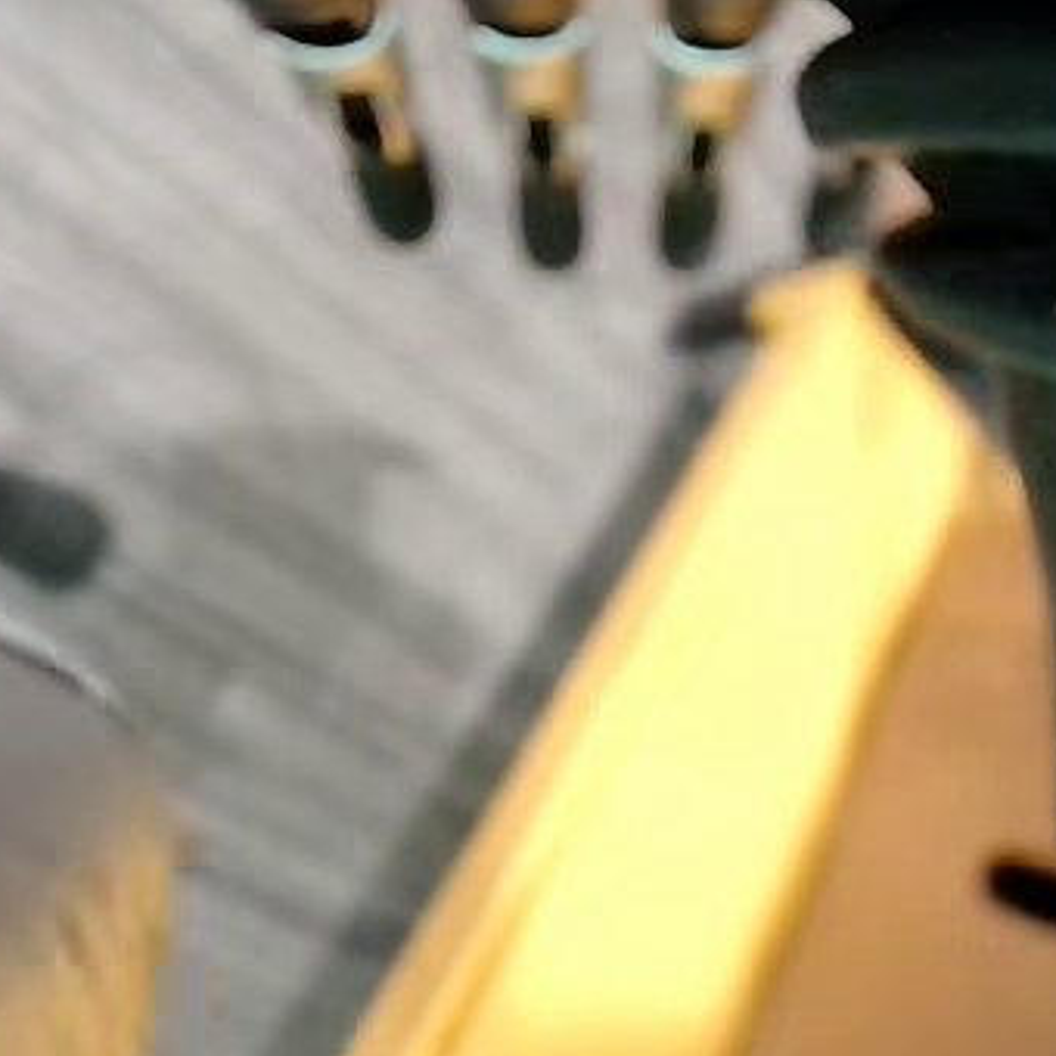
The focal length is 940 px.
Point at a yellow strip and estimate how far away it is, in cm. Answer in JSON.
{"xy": [563, 1010], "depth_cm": 41.6}
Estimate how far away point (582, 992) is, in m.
0.421
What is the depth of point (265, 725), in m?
0.534
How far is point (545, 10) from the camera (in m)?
0.103
